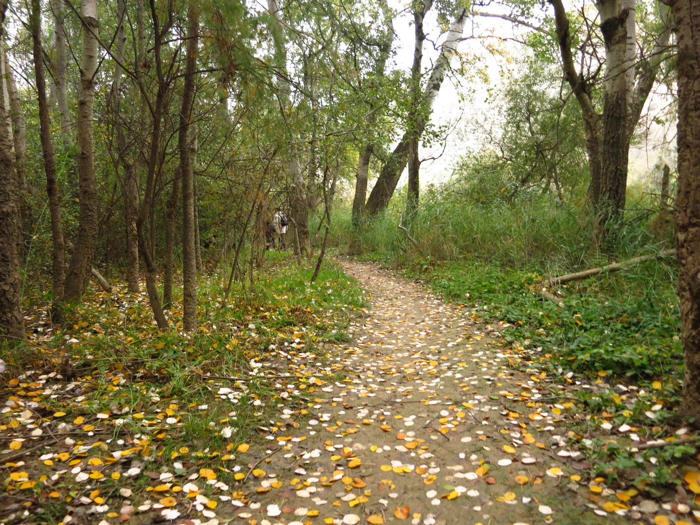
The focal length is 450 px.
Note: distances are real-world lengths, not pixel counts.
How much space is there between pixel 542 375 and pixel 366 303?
3542 mm

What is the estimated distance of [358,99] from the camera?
8762 mm

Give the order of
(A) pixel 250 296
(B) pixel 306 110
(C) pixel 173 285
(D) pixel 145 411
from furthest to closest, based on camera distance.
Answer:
(C) pixel 173 285, (A) pixel 250 296, (B) pixel 306 110, (D) pixel 145 411

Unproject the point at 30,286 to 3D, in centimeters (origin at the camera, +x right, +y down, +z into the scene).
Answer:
(-418, 31, 583)

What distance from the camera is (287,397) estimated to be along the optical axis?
3.68 metres

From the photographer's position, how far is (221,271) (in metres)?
8.42

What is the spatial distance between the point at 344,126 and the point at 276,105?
3913 mm

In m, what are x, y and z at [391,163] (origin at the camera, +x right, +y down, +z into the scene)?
(1.28, -3.10, 13.98)

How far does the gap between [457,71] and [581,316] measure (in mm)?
9825

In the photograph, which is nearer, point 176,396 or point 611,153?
point 176,396

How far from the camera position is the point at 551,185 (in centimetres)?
1348

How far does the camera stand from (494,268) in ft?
25.3

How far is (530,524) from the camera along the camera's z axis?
2154mm

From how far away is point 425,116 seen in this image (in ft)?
36.0

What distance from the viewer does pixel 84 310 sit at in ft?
16.3

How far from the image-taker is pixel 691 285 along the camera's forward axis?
8.22 ft

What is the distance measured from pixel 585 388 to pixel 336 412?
1959 mm

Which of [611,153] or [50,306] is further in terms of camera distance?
[611,153]

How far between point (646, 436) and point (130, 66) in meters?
5.38

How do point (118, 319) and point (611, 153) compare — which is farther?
point (611, 153)

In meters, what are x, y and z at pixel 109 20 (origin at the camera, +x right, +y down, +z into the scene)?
(-4.30, -4.32, 7.97)

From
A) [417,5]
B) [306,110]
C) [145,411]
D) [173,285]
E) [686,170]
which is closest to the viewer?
[686,170]

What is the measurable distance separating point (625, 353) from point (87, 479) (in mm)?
3843
